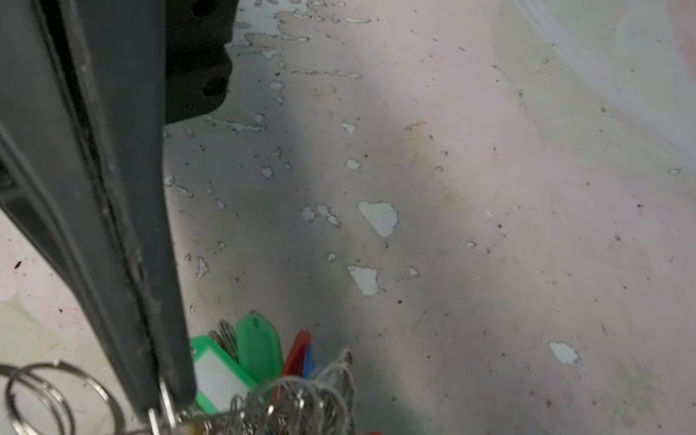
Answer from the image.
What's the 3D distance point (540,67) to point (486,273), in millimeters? 146 mm
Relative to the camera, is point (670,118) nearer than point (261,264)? no
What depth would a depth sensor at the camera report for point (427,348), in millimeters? 270 mm
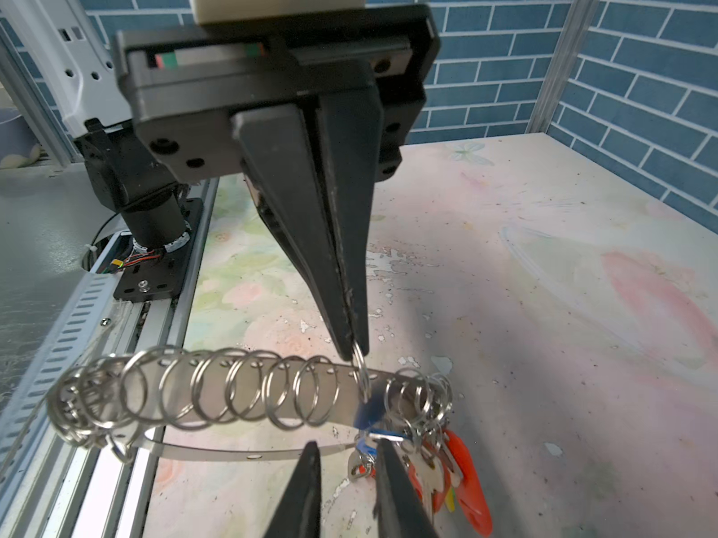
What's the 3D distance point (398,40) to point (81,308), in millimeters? 413 mm
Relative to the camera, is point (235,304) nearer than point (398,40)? no
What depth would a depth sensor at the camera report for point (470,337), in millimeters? 316 mm
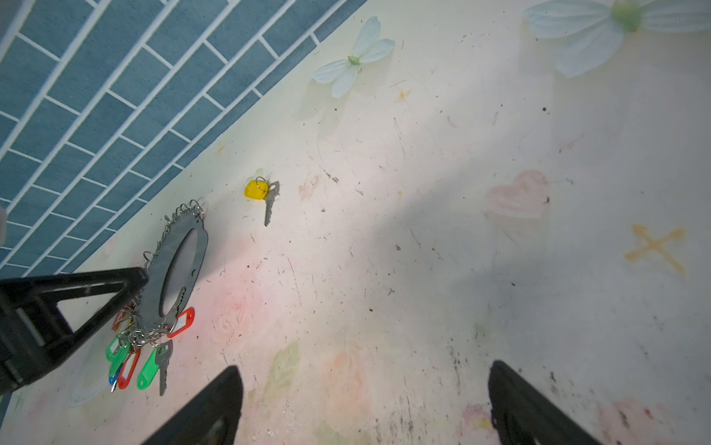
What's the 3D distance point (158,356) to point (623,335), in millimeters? 432 mm
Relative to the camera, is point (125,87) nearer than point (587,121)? no
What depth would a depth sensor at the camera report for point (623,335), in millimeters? 124 mm
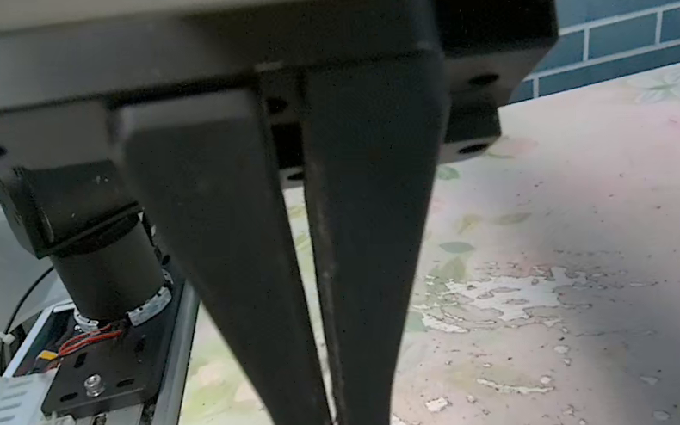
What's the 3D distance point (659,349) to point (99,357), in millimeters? 344 mm
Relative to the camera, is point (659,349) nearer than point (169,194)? no
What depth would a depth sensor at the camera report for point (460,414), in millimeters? 290 mm
